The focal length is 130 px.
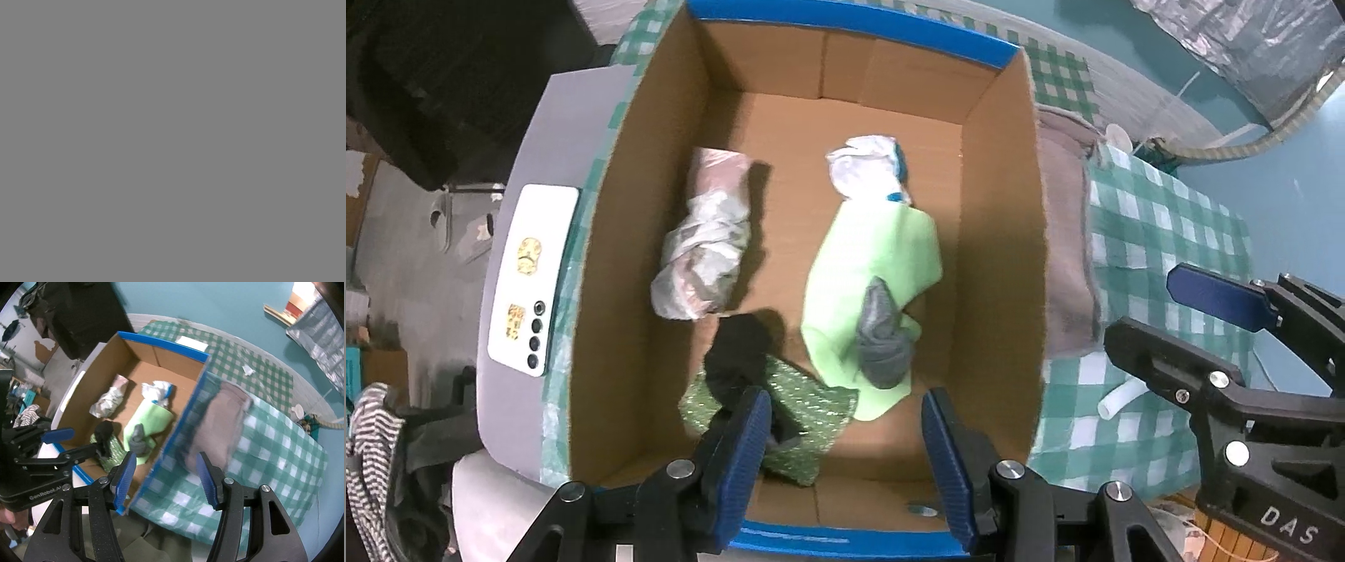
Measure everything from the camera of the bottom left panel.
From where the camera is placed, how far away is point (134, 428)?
261 millimetres

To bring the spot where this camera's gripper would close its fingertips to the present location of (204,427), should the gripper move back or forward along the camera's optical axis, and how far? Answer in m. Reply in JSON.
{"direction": "forward", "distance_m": 0.113}

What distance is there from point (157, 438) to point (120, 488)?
8.69 inches

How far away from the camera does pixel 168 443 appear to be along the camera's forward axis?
0.201 metres

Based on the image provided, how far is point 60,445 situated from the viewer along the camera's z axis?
0.235 m

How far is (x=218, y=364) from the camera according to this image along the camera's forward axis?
0.661 m

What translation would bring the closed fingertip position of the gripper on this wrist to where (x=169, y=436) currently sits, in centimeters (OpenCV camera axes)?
(0.4, -1.6, 5.2)

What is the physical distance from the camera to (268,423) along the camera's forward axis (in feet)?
0.865

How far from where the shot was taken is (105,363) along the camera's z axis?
27.6 centimetres

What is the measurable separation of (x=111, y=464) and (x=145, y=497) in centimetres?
11.1

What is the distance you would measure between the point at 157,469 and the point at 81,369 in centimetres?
42.6

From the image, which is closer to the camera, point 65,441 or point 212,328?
point 65,441

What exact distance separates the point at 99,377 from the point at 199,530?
0.447 metres

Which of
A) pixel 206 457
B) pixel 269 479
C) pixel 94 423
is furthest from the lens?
pixel 94 423

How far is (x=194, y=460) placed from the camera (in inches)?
9.72

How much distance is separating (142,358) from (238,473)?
0.383 m

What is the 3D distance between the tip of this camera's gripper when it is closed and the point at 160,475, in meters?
0.172

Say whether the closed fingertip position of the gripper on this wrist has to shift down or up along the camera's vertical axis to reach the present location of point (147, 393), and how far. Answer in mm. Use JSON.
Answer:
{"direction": "up", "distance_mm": 94}

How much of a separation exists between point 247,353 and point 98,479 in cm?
93.1

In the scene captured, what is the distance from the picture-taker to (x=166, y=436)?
29.4 centimetres

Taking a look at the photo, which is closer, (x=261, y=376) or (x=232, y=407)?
(x=232, y=407)

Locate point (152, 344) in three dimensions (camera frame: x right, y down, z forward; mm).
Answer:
(-30, -164, 247)

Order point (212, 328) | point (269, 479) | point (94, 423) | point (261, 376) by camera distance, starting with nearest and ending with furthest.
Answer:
point (269, 479)
point (94, 423)
point (261, 376)
point (212, 328)

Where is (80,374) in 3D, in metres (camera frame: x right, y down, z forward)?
(-0.302, -0.165, 0.375)

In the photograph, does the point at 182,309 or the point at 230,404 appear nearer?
the point at 230,404

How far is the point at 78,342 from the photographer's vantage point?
67.4cm

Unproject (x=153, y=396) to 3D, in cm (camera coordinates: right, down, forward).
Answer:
(-2.5, -5.0, 26.4)
